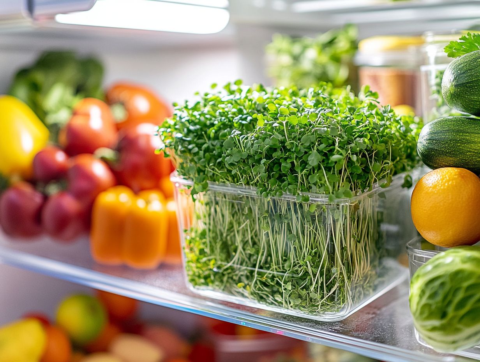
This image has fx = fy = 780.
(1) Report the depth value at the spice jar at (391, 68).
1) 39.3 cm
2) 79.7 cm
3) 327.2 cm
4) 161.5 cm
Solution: 2
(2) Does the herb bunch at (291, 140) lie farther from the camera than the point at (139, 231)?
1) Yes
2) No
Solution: 2
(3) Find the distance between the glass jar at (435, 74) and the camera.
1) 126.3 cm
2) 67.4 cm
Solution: 2
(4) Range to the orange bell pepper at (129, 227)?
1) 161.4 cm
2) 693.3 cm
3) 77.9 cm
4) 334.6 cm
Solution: 3
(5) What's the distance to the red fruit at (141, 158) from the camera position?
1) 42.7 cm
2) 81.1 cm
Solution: 2
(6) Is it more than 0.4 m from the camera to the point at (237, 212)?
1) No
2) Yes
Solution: 2
